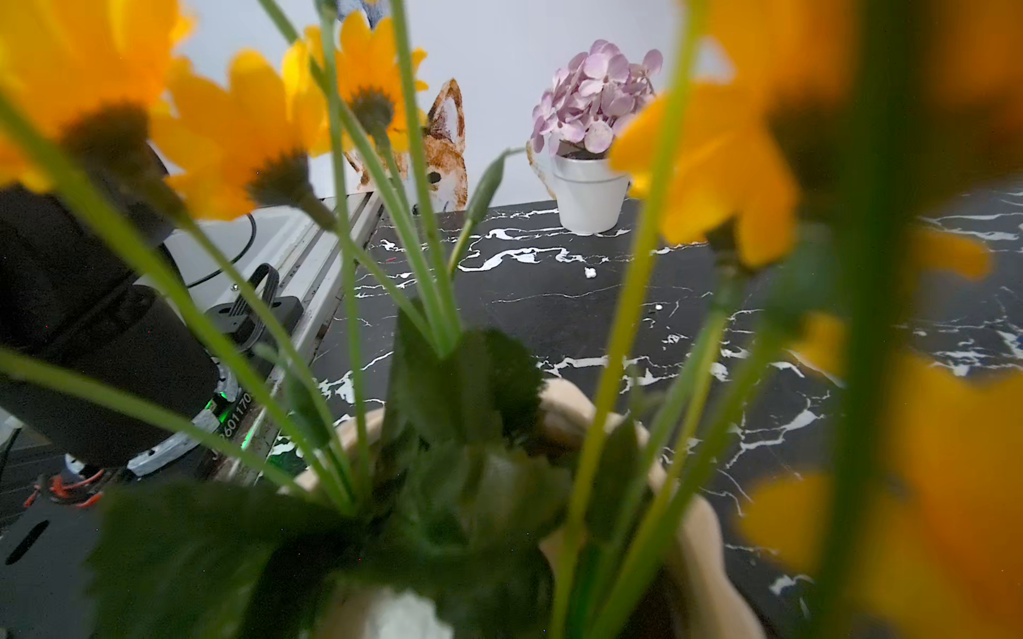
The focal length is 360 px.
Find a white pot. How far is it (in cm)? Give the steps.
Pixel: (591, 187)
Edge pixels: (585, 234), (590, 160)
Apparent size = sqrt((590 - 585)^2 + (234 - 160)^2) = 74 px
Real size ≈ 5.6 cm
Depth = focal length * real size / apparent size = 360 * 5.6 / 74 = 27.2 cm
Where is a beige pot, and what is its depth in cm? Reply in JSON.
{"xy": [730, 613], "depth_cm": 6.4}
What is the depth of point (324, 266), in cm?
30.8
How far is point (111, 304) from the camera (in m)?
0.15
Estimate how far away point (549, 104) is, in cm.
26.4
